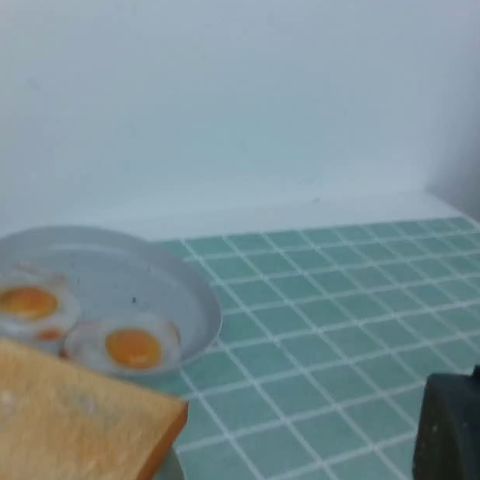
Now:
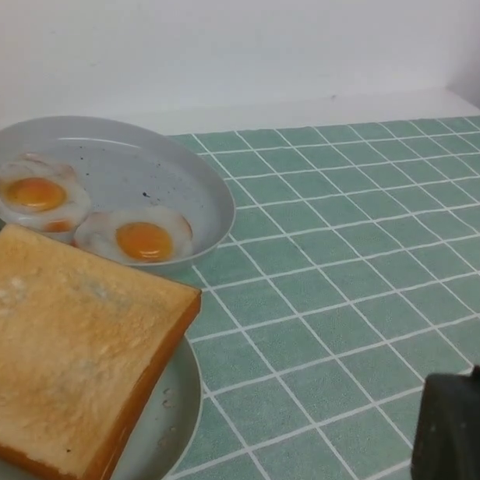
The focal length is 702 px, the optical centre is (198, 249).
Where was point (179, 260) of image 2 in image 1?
[167, 367]
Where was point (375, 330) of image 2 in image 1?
[362, 434]
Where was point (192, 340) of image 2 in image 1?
[180, 450]
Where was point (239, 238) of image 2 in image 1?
[227, 342]
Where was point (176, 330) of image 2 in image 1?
[163, 443]
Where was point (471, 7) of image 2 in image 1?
[443, 117]
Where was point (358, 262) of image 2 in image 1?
[344, 365]
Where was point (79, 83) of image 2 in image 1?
[72, 194]
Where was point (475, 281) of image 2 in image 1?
hidden
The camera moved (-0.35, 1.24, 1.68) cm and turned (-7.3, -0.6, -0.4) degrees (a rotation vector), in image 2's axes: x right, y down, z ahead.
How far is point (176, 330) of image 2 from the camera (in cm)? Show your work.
Match in image 1: (163, 443)
Lens distortion: small
With the camera's turn undone = (163, 443) rotated by (7.3, 0.6, 0.4) degrees = (170, 349)
Disparity in y = 349 - 330 = 19 px
Pixels from centre = 349 - 249 = 100 px
Depth = (focal length * move down - pixels from centre * move ahead) / disparity = (702 * 1.24 - 100 * 1.68) / 19 = (870.48 - 168) / 19 = 702.48 / 19 = 37.0 cm
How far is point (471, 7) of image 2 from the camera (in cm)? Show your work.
Match in image 1: (443, 117)
Lens distortion: small
With the camera's turn undone = (443, 117) rotated by (7.3, 0.6, 0.4) degrees = (461, 23)
Disparity in y = 23 - 7 = 16 px
Pixels from centre = 23 - 249 = -226 px
Depth = (focal length * move down - pixels from centre * move ahead) / disparity = (702 * 1.24 - (-226) * 1.68) / 16 = (870.48 - (-379.68)) / 16 = 1250.16 / 16 = 78.1 cm
